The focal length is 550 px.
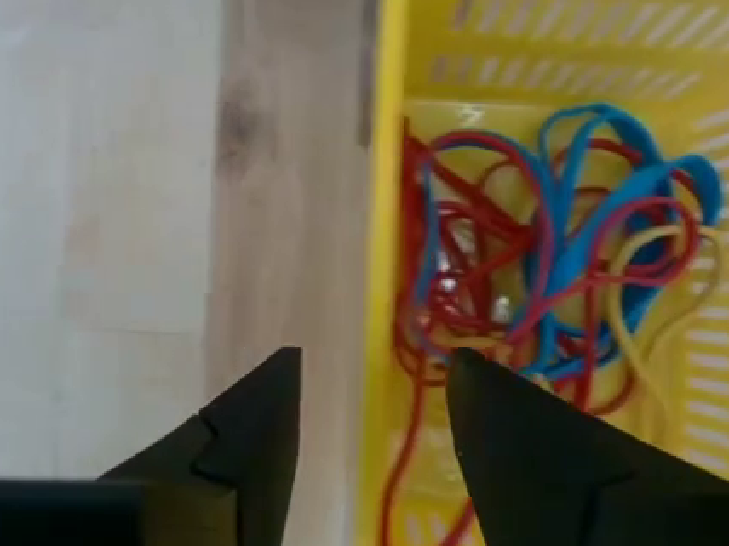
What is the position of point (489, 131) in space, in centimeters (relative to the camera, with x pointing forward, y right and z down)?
(16.4, 3.6, -4.1)

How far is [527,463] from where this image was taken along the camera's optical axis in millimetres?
74

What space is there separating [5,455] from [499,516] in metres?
0.150

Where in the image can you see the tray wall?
(377,169)

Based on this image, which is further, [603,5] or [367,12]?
[367,12]

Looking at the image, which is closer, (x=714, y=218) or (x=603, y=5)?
(x=603, y=5)

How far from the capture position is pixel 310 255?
0.170 meters

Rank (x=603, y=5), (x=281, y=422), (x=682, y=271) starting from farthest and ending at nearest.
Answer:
(x=682, y=271) → (x=603, y=5) → (x=281, y=422)

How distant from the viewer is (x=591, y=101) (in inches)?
6.74

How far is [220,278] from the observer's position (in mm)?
167

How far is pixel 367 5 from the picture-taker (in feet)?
0.574

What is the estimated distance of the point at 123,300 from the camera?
6.46 inches

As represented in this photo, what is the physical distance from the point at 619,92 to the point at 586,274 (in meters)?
0.057

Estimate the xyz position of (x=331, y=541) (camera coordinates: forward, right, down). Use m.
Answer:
(0.168, -0.010, 0.082)

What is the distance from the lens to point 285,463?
84 millimetres

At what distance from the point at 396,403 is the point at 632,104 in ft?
0.375

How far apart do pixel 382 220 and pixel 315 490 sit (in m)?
0.097

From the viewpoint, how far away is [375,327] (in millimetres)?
109
